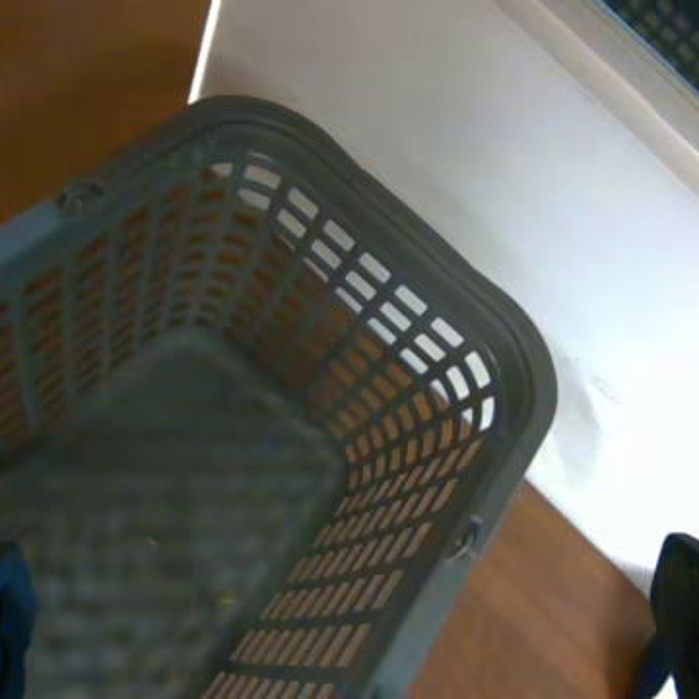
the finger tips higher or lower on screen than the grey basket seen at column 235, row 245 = lower
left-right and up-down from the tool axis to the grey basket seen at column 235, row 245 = 9.1 cm left and 7.5 cm down
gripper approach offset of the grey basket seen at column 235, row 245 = 42.1 cm
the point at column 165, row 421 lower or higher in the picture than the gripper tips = higher
